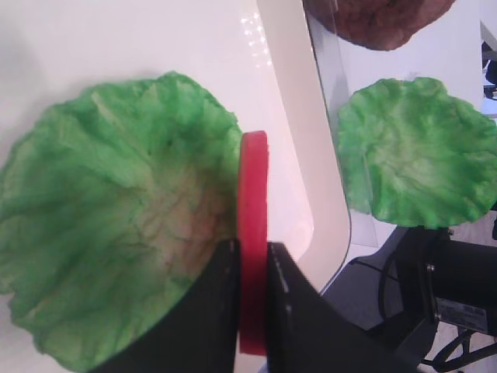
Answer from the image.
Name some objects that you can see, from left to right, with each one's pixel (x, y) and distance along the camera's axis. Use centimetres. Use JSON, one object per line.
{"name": "green cabbage leaf bowl", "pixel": [119, 196], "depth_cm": 14.0}
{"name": "white tray", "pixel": [258, 62], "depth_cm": 22.5}
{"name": "green cabbage leaf bowl", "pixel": [415, 153], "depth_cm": 27.7}

